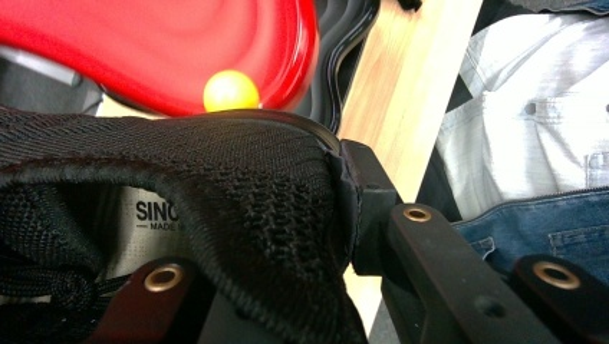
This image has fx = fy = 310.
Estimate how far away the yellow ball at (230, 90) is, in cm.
17.0
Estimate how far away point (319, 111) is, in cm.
40.6
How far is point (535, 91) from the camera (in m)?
0.444
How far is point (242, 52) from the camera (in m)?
0.187
